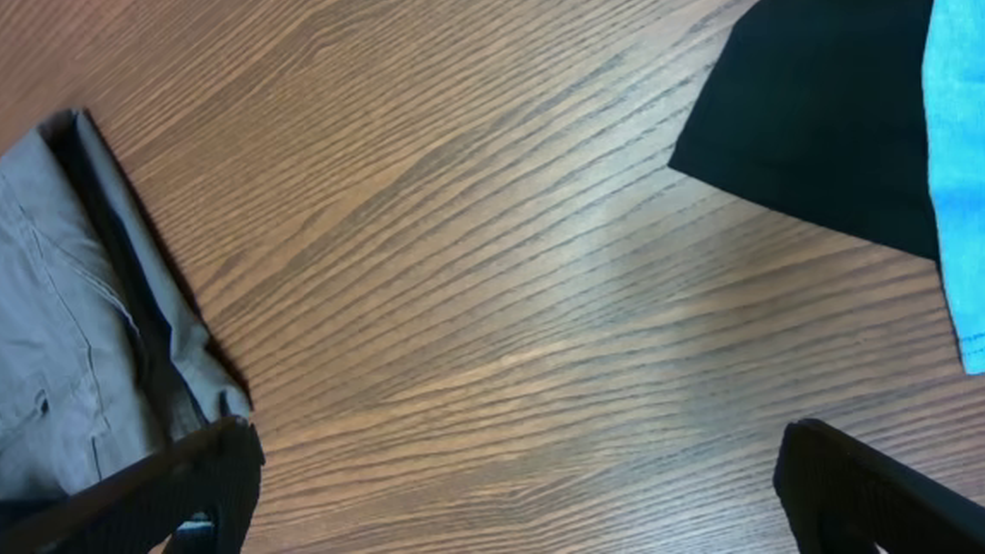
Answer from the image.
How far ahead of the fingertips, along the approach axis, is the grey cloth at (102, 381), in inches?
The grey cloth at (102, 381) is 10 in ahead.
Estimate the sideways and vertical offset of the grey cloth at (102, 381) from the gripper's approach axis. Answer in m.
It's 0.30 m to the left and 0.19 m down in the gripper's frame.
